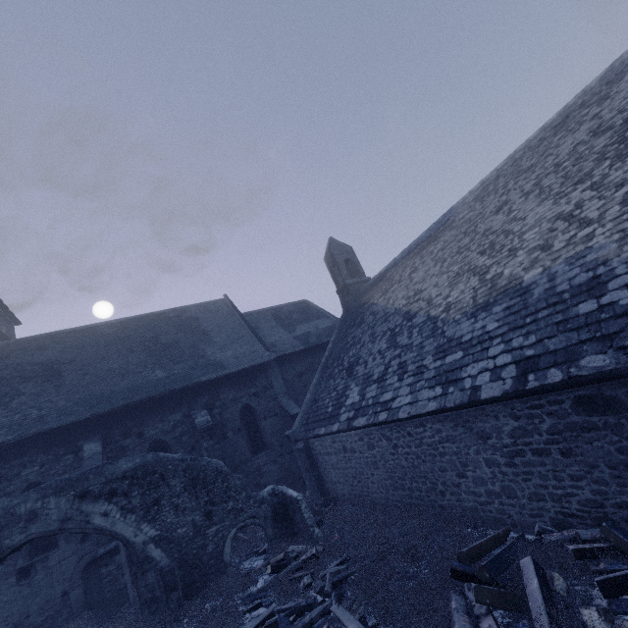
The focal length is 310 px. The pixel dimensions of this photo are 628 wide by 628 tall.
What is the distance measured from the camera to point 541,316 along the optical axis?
238 inches

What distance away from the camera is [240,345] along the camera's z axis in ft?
60.9

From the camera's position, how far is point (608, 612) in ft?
13.4

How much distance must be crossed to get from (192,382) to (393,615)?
12775mm

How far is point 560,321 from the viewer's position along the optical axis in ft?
18.4

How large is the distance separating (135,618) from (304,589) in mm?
5959

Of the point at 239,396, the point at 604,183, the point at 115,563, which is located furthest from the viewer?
the point at 239,396

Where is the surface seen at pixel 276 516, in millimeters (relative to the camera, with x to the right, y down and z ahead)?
(-1283, 6882, 10664)

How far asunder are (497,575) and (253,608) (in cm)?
612

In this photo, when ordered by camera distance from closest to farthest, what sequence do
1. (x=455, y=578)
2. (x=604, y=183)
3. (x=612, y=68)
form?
(x=455, y=578), (x=604, y=183), (x=612, y=68)

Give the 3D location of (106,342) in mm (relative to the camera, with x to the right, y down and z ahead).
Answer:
(-11659, 1626, 17641)

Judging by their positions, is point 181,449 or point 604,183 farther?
point 181,449

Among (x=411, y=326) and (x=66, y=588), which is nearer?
(x=411, y=326)

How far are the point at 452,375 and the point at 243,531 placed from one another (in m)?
11.2

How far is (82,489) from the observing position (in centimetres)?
928

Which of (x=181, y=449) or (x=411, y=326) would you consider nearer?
(x=411, y=326)

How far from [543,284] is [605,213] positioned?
5.30 feet

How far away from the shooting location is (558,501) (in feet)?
18.4

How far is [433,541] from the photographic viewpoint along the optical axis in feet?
23.2

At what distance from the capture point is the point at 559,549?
17.0ft

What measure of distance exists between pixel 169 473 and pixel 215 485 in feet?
5.01

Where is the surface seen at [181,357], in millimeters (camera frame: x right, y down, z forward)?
(-7278, 2390, 17188)

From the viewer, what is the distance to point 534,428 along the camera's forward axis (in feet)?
18.7
